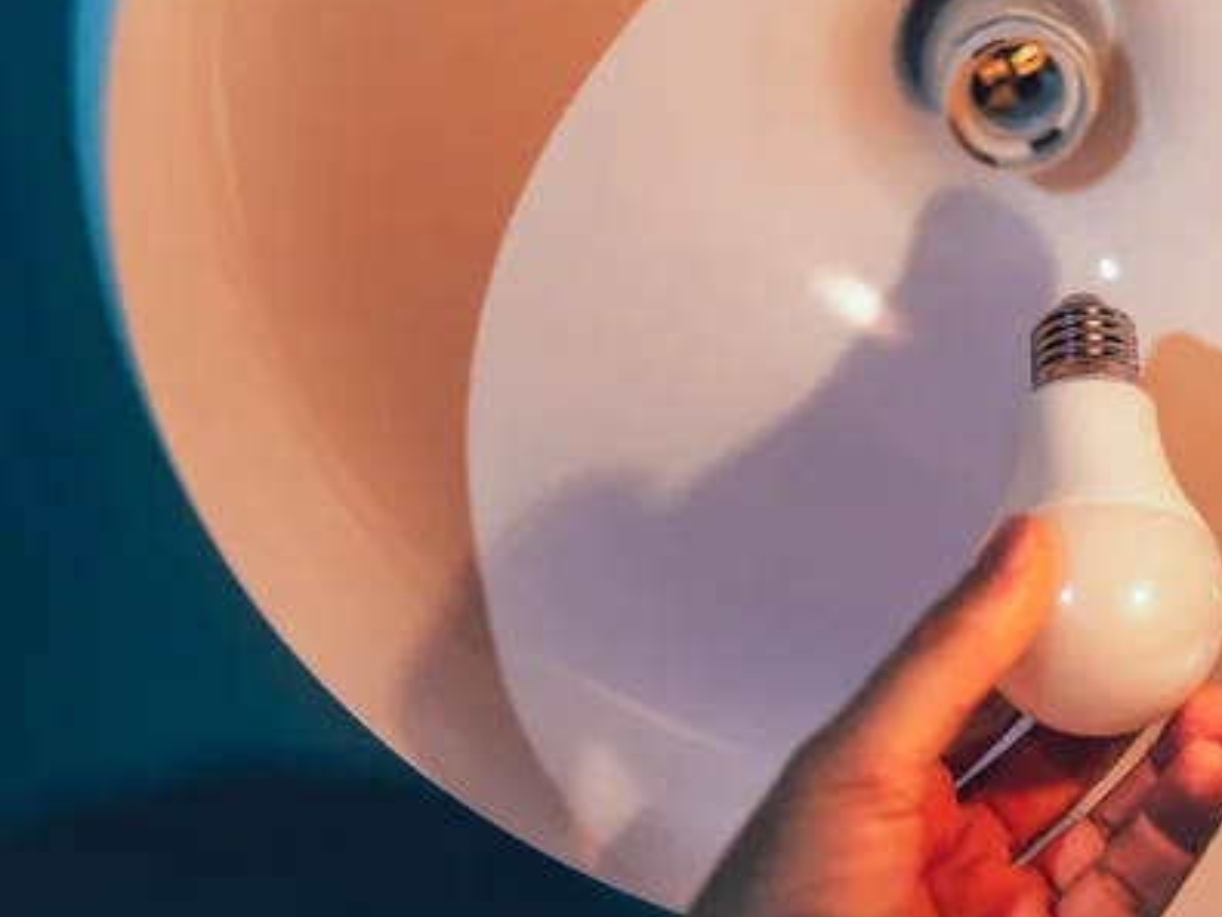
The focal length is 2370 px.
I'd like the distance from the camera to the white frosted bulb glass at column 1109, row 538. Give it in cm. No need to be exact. Around 56 cm.
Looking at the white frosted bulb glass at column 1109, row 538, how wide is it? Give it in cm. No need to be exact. Around 5 cm.
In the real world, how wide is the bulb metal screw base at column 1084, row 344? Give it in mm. Around 26 mm.
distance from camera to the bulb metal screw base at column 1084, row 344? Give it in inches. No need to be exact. Around 23 in.
